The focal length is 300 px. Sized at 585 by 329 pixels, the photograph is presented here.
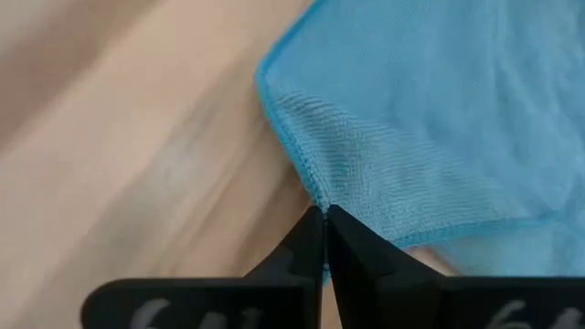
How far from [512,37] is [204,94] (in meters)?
0.199

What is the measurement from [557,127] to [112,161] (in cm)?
25.2

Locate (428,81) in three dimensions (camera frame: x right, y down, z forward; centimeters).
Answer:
(7.6, -4.9, 16.7)

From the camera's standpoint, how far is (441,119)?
0.166 meters

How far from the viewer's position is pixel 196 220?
127 mm

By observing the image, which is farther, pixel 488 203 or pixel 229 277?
pixel 488 203

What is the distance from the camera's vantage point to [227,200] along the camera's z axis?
0.132 metres

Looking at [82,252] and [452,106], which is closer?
[82,252]

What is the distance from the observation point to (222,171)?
0.439 ft

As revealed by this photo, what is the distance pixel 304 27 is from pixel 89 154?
11.7 cm

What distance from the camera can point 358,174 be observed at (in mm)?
143

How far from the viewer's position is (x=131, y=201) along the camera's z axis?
122 mm

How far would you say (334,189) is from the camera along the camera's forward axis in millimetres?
140

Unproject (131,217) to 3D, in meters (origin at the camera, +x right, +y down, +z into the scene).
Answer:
(-0.068, 0.021, 0.121)

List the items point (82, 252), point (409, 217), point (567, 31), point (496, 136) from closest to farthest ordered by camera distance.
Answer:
point (82, 252) → point (409, 217) → point (496, 136) → point (567, 31)

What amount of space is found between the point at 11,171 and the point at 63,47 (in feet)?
0.184

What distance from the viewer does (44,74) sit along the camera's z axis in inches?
4.84

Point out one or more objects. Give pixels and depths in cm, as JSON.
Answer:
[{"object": "blue towel", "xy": [430, 137], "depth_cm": 16.1}]
